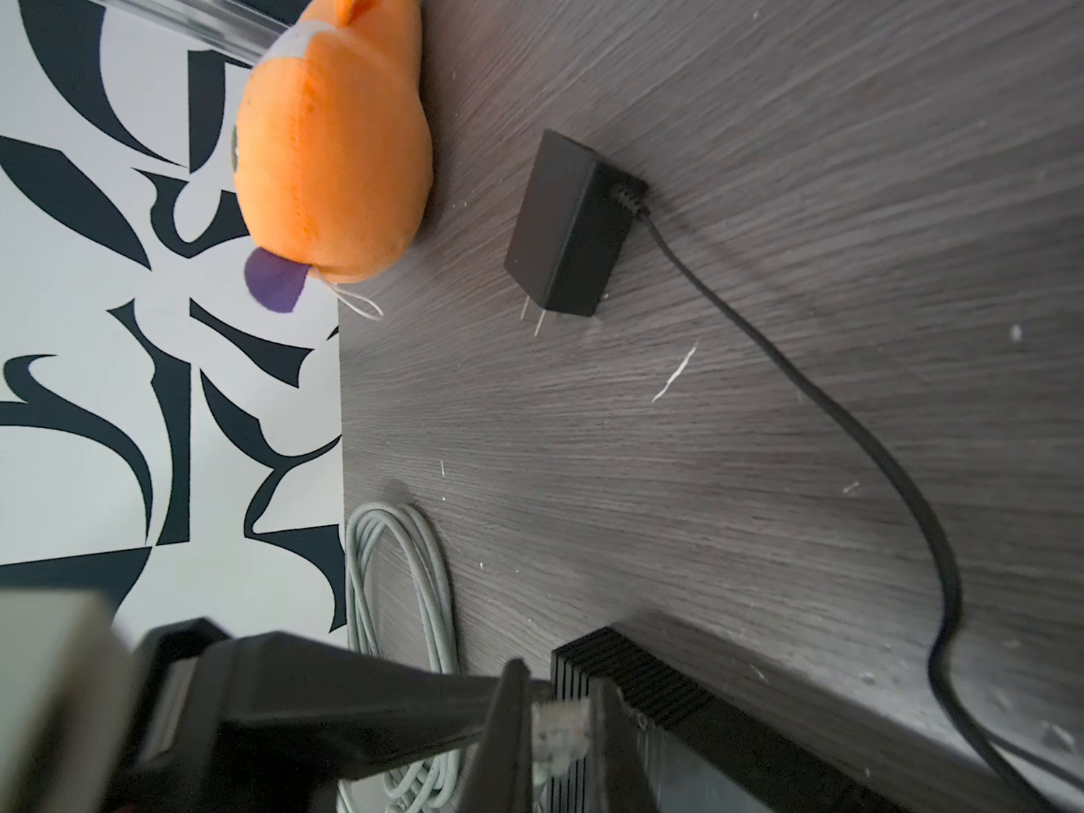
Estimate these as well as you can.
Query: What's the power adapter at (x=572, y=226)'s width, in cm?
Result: 4.0 cm
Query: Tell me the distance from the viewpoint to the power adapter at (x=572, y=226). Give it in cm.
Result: 15.9 cm
